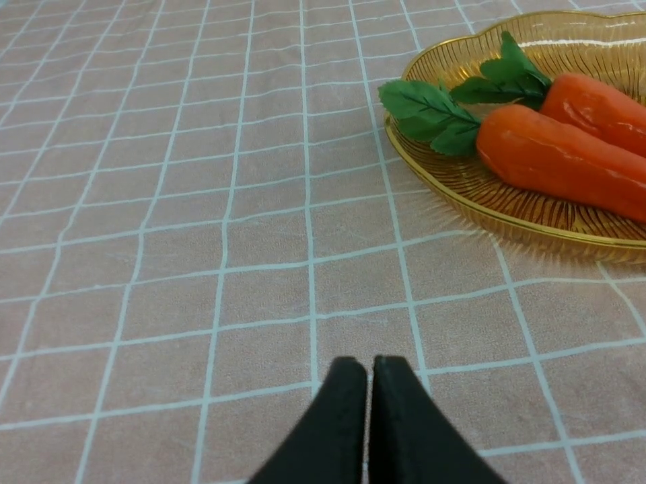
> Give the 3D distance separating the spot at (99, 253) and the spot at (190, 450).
It comes to 14.1 cm.
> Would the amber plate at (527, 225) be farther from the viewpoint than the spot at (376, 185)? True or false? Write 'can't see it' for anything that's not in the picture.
false
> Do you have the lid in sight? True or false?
false
